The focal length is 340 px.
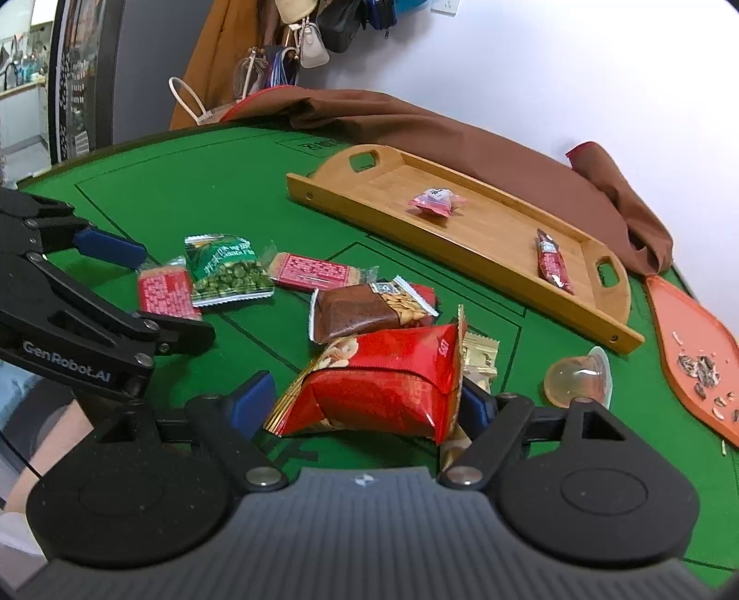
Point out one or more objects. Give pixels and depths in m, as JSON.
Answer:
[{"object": "puffy red nut bag", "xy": [384, 383], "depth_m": 0.113}]

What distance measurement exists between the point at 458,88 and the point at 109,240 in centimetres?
105.8

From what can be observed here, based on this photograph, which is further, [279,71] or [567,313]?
[279,71]

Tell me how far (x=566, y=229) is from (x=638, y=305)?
15.6 centimetres

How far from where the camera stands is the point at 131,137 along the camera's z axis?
94.7cm

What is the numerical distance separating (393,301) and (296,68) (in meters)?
0.935

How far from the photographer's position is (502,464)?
6.1 cm

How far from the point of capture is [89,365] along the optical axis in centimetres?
8.3

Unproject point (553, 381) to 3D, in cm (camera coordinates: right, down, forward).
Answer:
(11.8, 5.5, 18.9)

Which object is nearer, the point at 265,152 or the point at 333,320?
the point at 333,320

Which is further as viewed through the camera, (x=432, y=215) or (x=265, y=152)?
(x=265, y=152)

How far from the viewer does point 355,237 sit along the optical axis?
0.305 m

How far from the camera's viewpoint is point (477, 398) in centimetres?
10.3

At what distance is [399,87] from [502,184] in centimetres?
73.9

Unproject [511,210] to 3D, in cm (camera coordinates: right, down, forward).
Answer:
(21.1, -12.1, 45.7)

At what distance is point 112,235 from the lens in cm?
18.1

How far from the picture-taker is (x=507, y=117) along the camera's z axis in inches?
34.56

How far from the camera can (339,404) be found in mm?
120
